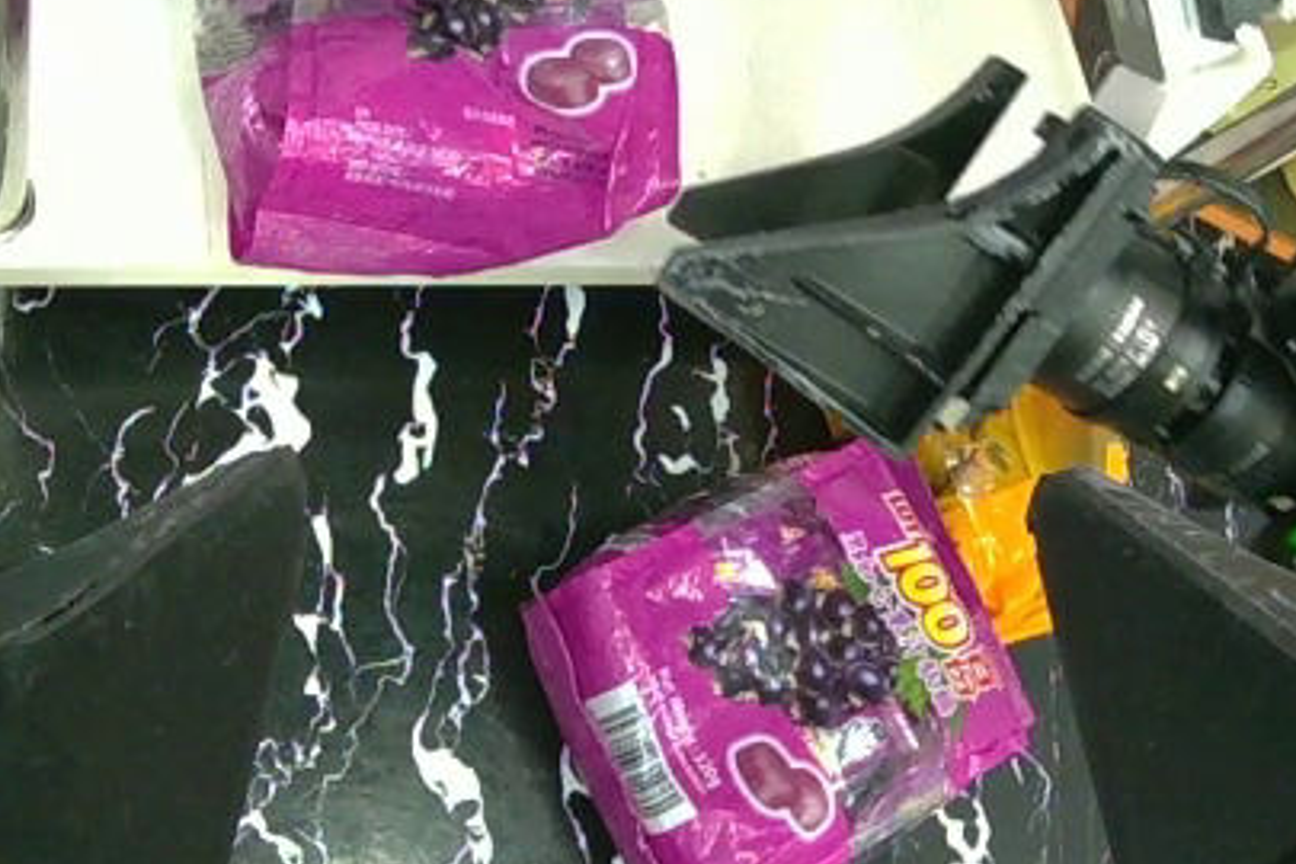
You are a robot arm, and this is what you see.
1. What would you say the width of the purple bag at pixel [776, 673] is? Measure in cm. Roughly is fine.
16
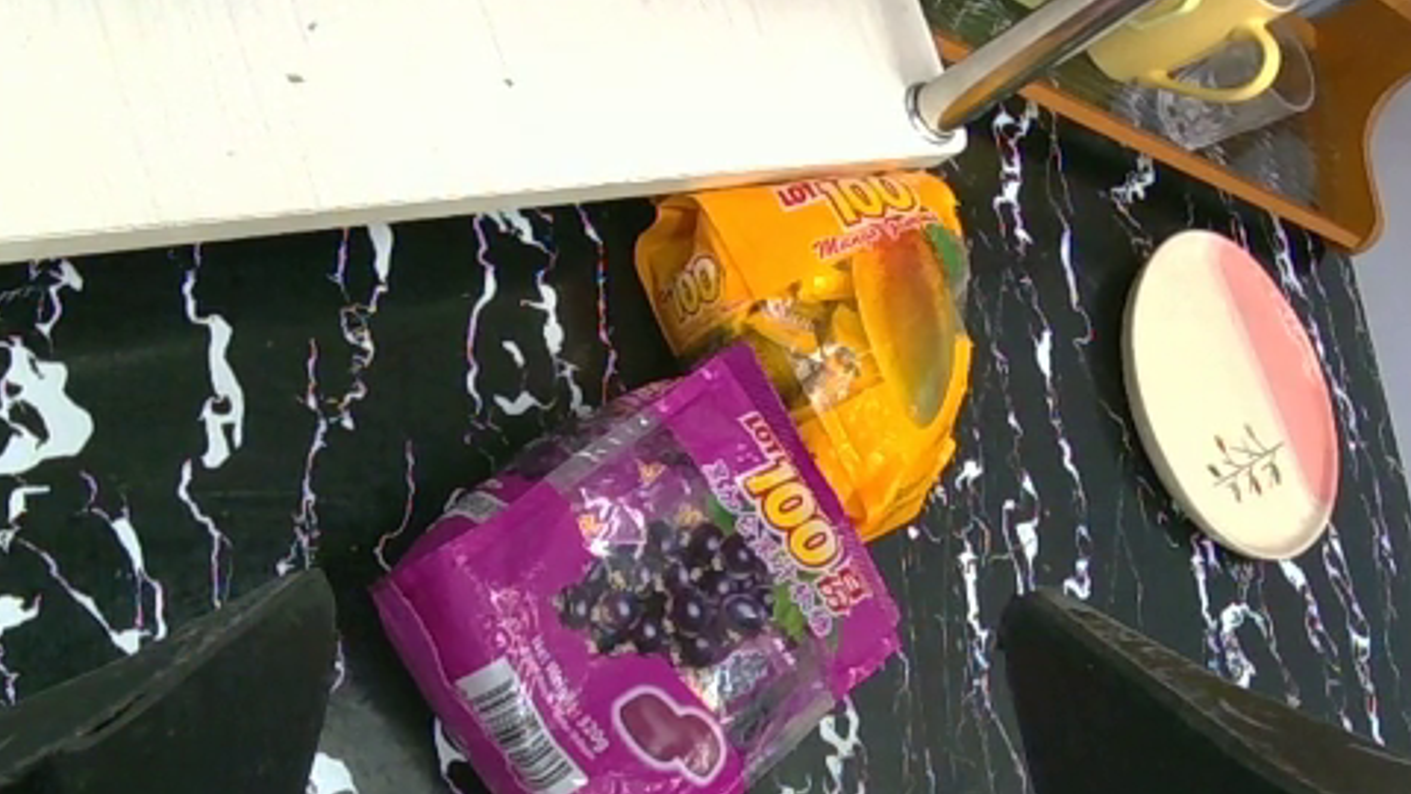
2. What would you say the width of the purple candy bag at pixel [630, 619] is? Measure in cm. Roughly is fine.
16
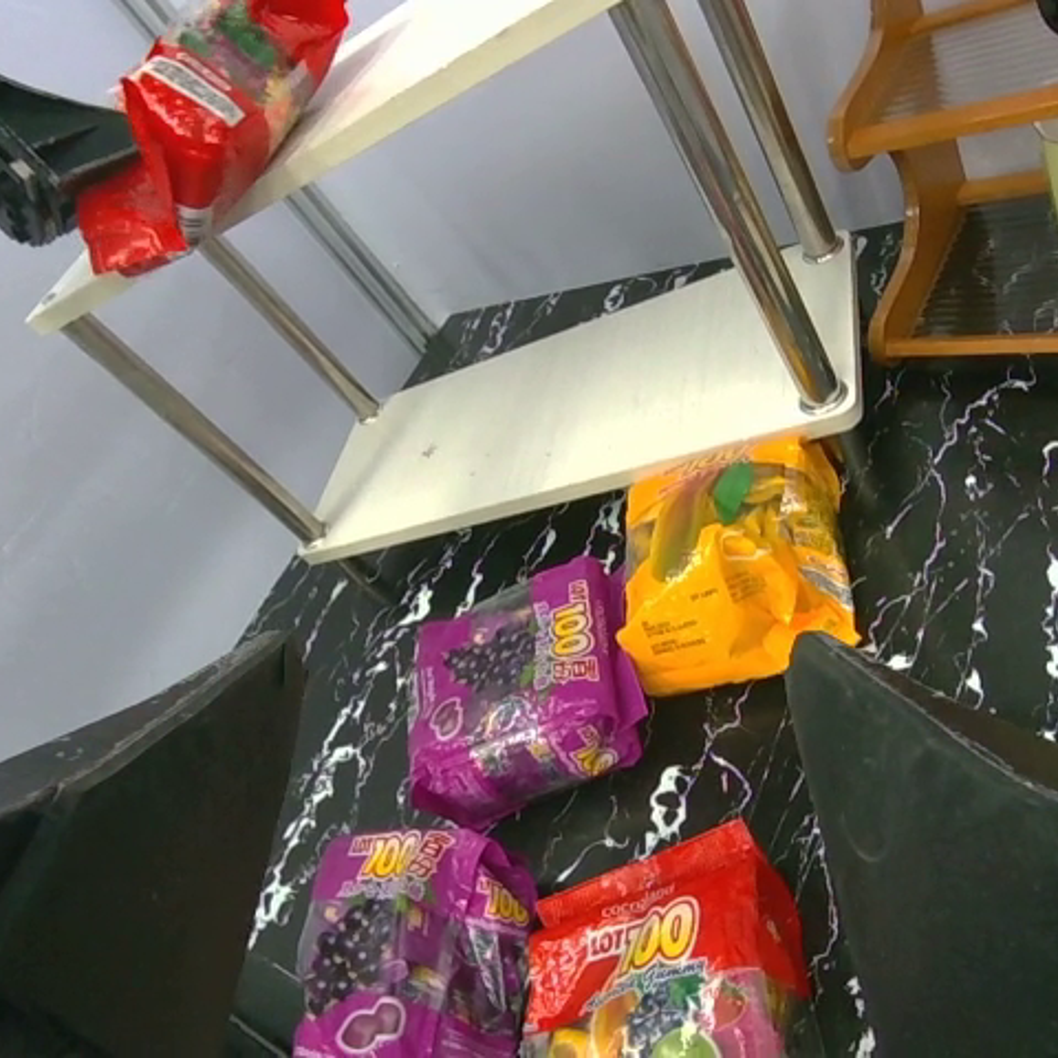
3. What would you say the width of the orange bag at pixel [737, 567] is? Measure in cm. Roughly is fine.
13
